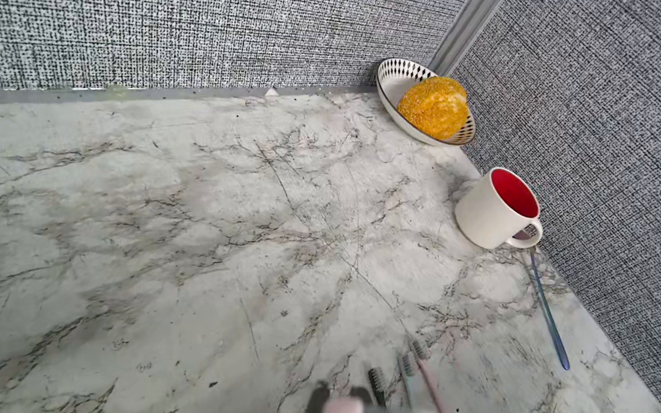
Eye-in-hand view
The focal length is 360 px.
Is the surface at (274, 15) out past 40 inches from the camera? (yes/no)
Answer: no
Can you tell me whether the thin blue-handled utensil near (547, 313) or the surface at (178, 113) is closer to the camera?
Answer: the surface at (178, 113)
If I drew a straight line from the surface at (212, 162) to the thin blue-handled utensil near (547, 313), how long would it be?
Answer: around 18.7 inches
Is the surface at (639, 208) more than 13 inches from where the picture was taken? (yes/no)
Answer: yes
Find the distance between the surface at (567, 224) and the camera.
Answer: around 24.1 inches
